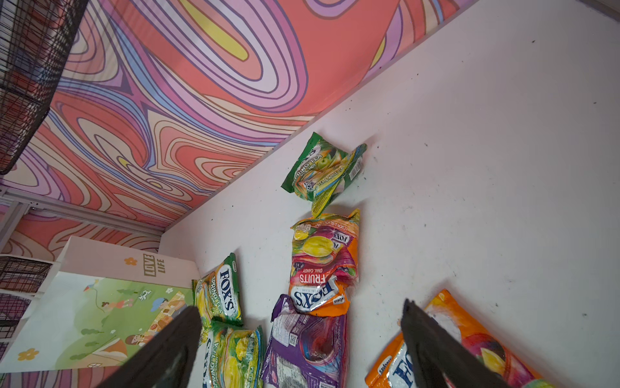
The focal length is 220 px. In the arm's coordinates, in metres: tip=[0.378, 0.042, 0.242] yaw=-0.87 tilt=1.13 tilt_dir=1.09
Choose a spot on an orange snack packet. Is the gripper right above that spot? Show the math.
Orange snack packet: at (390, 373)
Where the gripper would land: (419, 321)
Gap right in the image ≈ -0.037 m
Gap up in the image ≈ -0.046 m
Image right, in the arm's axes = (cos(yaw), sin(yaw)) = (cos(-0.87), sin(-0.87)) = (0.645, -0.764)
Image up, in the arm's axes = (-sin(yaw), cos(yaw)) = (0.764, 0.645)
Move = gap right * image right + gap up * image up = -0.037 * (0.645, -0.764) + (-0.046) * (0.764, 0.645) = (-0.059, -0.001) m
Target = tip + move = (0.378, 0.042) + (-0.059, -0.001) = (0.319, 0.041) m
Length of the move = sqrt((-0.059)^2 + (-0.001)^2) = 0.059 m
Lined up (within 0.02 m)? 0.059 >= 0.02, so no
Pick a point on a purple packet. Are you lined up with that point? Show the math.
Purple packet: at (306, 357)
Where the gripper would land: (419, 321)
Gap right in the image ≈ -0.126 m
Gap up in the image ≈ -0.034 m
Image right, in the arm's axes = (cos(yaw), sin(yaw)) = (cos(-0.87), sin(-0.87)) = (0.645, -0.764)
Image up, in the arm's axes = (-sin(yaw), cos(yaw)) = (0.764, 0.645)
Move = gap right * image right + gap up * image up = -0.126 * (0.645, -0.764) + (-0.034) * (0.764, 0.645) = (-0.107, 0.074) m
Target = tip + move = (0.378, 0.042) + (-0.107, 0.074) = (0.271, 0.116) m
Length of the move = sqrt((-0.107)^2 + 0.074^2) = 0.130 m
Lined up (within 0.02 m)? 0.130 >= 0.02, so no
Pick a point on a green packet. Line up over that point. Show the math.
Green packet: at (339, 166)
Where the gripper would land: (419, 321)
Gap right in the image ≈ -0.051 m
Gap up in the image ≈ 0.200 m
Image right, in the arm's axes = (cos(yaw), sin(yaw)) = (cos(-0.87), sin(-0.87)) = (0.645, -0.764)
Image up, in the arm's axes = (-sin(yaw), cos(yaw)) = (0.764, 0.645)
Move = gap right * image right + gap up * image up = -0.051 * (0.645, -0.764) + 0.200 * (0.764, 0.645) = (0.120, 0.168) m
Target = tip + move = (0.378, 0.042) + (0.120, 0.168) = (0.498, 0.210) m
Length of the move = sqrt(0.120^2 + 0.168^2) = 0.206 m
Lined up before moving (within 0.02 m)? 0.206 >= 0.02, so no
